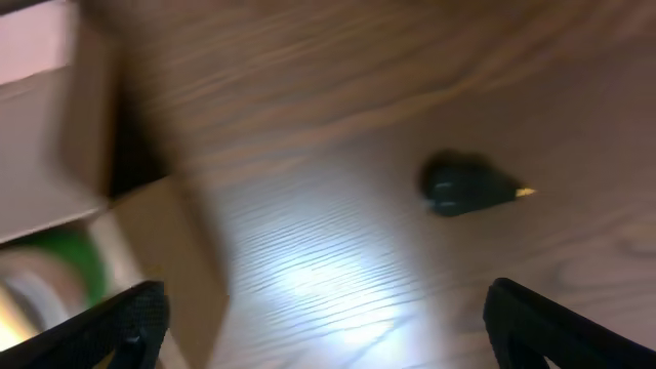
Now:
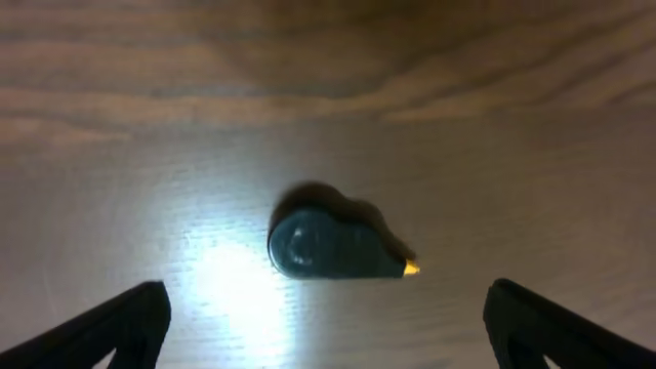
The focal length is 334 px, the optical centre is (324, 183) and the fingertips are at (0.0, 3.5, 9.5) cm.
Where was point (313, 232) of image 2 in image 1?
[450, 183]
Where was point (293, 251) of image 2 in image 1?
[440, 199]
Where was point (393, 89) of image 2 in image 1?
[480, 69]
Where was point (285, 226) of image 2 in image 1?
[430, 184]
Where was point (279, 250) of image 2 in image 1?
[431, 201]
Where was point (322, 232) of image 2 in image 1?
[455, 182]
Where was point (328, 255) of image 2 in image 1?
[465, 196]
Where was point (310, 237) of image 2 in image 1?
[448, 187]
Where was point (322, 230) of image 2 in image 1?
[455, 180]
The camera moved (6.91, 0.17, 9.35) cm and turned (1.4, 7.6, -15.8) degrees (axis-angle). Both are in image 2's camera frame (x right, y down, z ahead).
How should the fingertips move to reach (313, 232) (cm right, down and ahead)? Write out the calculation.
Same point in image 1: (450, 183)
Lens distortion: small
Corrected for the turn = (450, 183) rotated by (-1.4, -7.6, 15.8) degrees = (397, 218)
Shift in x = 397 - 313 = 84 px
Pixels from centre = 397 - 324 = 73 px
Depth = (focal length × move right - pixels from centre × move ahead) / shift = (334 × 6.91 - 73 × 9.35) / 84 = (2307.94 - 682.55) / 84 = 1625.39 / 84 = 19.3 cm
Right of the camera = (x - centre x) × depth / focal length = (313 - 324) × 19.3 / 334 = -0.6 cm
Down from the camera = (y - centre y) × depth / focal length = (232 - 183) × 19.3 / 334 = 2.8 cm
From the fingertips = (right, down, depth) - fingertips = (-0.6, 2.8, 19.3) - (0.0, 3.5, 9.5) = (-0.6, -0.7, 9.8) cm
Between the fingers? no
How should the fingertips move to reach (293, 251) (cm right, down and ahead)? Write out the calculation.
Same point in image 1: (440, 199)
Lens distortion: small
Corrected for the turn = (440, 199) rotated by (-1.4, -7.6, 15.8) degrees = (384, 230)
Shift in x = 384 - 293 = 91 px
Pixels from centre = 384 - 324 = 60 px
Depth = (focal length × move right - pixels from centre × move ahead) / shift = (334 × 6.91 - 60 × 9.35) / 91 = (2307.94 - 561) / 91 = 1746.94 / 91 = 19.2 cm
Right of the camera = (x - centre x) × depth / focal length = (293 - 324) × 19.2 / 334 = -1.8 cm
Down from the camera = (y - centre y) × depth / focal length = (251 - 183) × 19.2 / 334 = 3.9 cm
From the fingertips = (right, down, depth) - fingertips = (-1.8, 3.9, 19.2) - (0.0, 3.5, 9.5) = (-1.8, 0.4, 9.7) cm
Between the fingers? no
